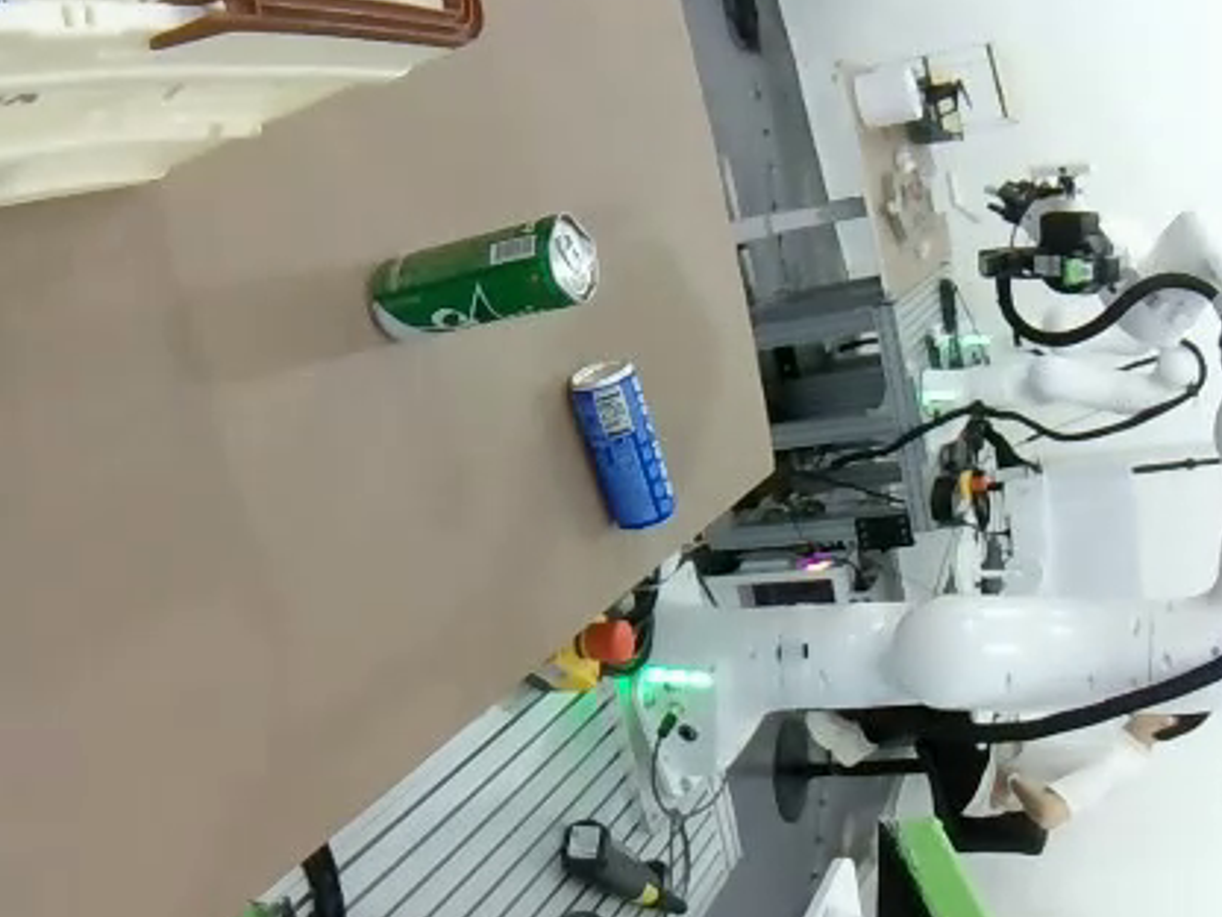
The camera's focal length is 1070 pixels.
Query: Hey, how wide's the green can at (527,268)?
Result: Approx. 1.9 in
